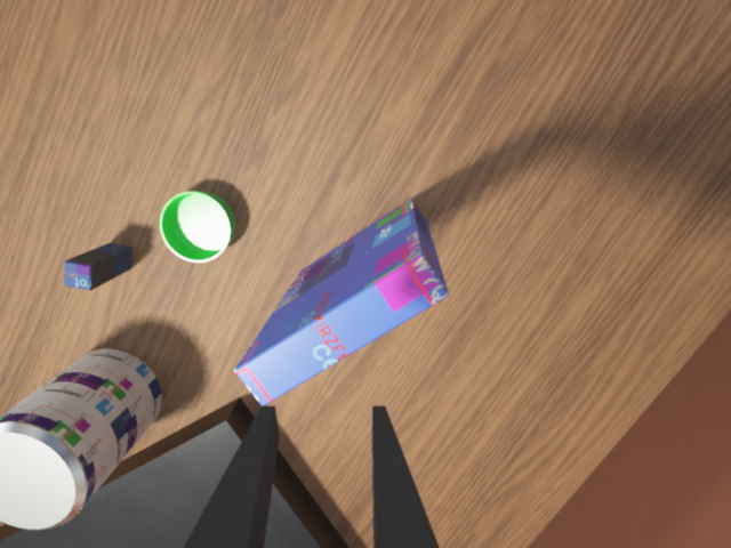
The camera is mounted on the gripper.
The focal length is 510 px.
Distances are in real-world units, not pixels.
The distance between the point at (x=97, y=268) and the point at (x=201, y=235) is 6.9 cm.
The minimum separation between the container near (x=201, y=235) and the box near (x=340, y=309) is 5.1 cm.
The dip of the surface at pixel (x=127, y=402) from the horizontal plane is 90 deg.
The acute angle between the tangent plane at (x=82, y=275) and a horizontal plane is 0 deg.
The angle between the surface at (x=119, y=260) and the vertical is 0 deg.
